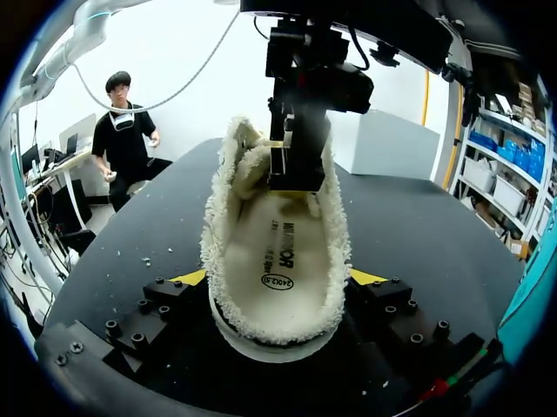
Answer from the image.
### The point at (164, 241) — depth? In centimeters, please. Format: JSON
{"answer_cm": 14.8}

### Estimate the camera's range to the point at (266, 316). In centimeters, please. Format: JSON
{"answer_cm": 7.4}

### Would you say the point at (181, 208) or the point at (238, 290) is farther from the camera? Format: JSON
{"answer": "point at (181, 208)"}

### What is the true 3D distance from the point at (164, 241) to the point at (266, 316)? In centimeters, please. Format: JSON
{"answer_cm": 12.8}

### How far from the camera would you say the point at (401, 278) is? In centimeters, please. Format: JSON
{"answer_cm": 12.3}

